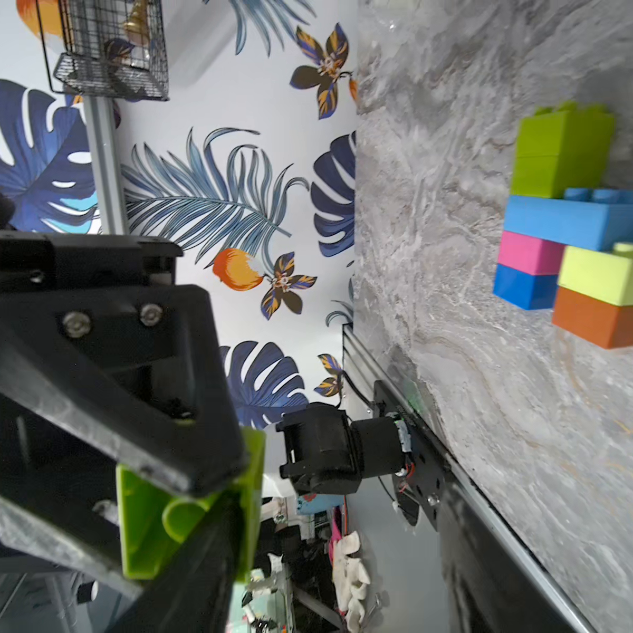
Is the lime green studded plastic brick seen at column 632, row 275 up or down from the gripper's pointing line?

In the end effector's frame, the vertical direction toward the lime green studded plastic brick seen at column 632, row 275 is up.

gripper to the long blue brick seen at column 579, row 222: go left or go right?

The long blue brick seen at column 579, row 222? right.

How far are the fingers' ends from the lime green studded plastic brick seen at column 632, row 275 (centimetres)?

About 14.7cm from the lime green studded plastic brick seen at column 632, row 275.

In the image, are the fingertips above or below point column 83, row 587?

The fingertips appear above point column 83, row 587 in the image.

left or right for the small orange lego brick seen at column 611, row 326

Looks like right.

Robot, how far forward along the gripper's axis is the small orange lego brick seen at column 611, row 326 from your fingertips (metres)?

Something like 0.074m.

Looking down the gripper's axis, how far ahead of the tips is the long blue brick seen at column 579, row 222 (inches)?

Around 4.1in forward.

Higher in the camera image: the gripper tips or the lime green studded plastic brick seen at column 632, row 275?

The lime green studded plastic brick seen at column 632, row 275 is higher in the camera image.

